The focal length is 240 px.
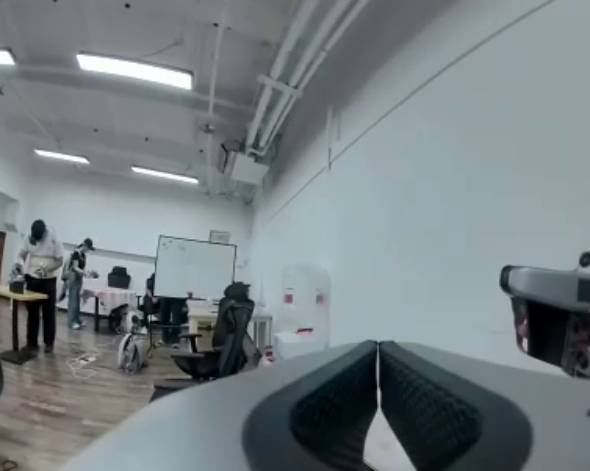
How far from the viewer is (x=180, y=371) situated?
2.791 metres

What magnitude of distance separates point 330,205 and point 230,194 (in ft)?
14.436

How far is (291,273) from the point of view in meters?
1.611

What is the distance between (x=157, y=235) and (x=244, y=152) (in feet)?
10.842

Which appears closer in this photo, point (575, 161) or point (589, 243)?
point (589, 243)

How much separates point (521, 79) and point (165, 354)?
14.690 feet

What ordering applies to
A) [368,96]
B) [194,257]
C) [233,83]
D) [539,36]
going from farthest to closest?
[194,257] → [233,83] → [368,96] → [539,36]

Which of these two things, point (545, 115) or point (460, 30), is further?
point (460, 30)

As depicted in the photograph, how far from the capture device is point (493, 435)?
47 millimetres

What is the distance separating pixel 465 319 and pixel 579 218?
0.486 metres

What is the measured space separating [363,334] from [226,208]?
201.58 inches

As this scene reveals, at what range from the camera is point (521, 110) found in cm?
46.7

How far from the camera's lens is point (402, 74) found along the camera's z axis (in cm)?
108.3

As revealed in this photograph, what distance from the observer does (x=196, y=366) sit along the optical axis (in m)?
1.709

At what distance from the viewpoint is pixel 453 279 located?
0.702m

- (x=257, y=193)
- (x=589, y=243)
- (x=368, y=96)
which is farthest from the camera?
(x=257, y=193)

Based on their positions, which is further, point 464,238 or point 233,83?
point 233,83

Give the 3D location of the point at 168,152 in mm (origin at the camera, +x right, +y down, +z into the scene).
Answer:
(-2584, -1592, 4614)

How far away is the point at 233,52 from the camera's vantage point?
239.1 centimetres

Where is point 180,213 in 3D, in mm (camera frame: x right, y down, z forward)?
(-2632, -481, 5512)

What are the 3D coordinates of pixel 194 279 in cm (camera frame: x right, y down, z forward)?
(-156.7, 66.8, 374.5)

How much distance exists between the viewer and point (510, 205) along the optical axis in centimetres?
51.3

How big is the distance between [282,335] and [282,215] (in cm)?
171.8
